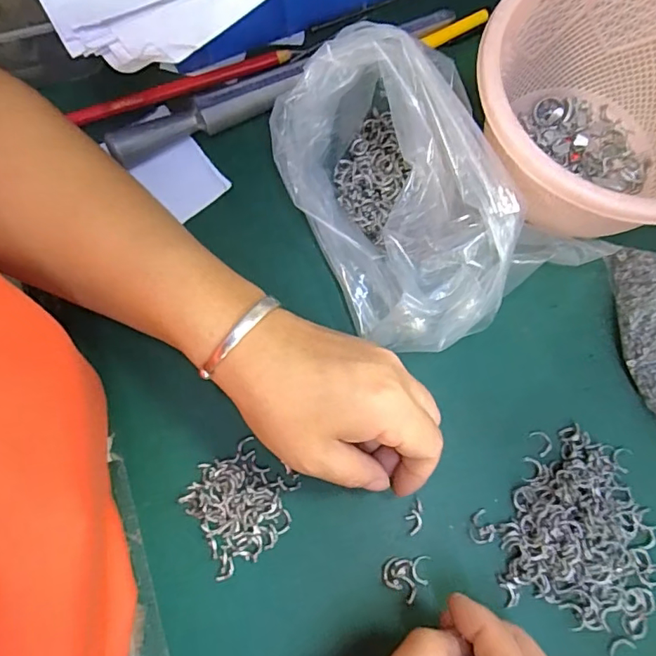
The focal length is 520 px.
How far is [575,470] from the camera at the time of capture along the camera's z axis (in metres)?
0.280

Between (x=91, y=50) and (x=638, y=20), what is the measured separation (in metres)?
0.295

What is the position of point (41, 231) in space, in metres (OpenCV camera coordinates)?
(-0.130, -0.044, 0.234)

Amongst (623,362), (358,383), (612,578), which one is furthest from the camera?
(623,362)

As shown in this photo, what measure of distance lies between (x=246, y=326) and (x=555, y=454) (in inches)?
7.44

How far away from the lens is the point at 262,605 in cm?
27.2

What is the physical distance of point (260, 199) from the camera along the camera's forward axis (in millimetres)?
326

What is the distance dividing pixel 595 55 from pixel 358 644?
365mm

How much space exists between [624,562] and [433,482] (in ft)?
0.347

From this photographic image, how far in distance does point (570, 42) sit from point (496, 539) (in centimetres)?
29.2

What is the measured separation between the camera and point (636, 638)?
269mm

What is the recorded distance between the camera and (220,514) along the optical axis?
280mm

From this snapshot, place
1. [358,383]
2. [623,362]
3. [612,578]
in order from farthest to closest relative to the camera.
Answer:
[623,362] > [612,578] > [358,383]

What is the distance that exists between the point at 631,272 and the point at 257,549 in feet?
0.873

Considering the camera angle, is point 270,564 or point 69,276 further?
point 270,564

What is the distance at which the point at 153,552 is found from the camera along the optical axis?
27.9 cm

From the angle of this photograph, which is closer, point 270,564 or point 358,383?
point 358,383

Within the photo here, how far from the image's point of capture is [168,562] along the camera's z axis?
27.8 cm

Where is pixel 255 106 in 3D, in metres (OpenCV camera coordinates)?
(-0.047, -0.142, 0.331)

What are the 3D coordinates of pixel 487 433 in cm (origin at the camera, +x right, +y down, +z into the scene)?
(9.1, 6.0, 29.4)

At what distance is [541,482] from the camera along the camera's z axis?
28.4 cm

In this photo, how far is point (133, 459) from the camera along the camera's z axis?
291 millimetres
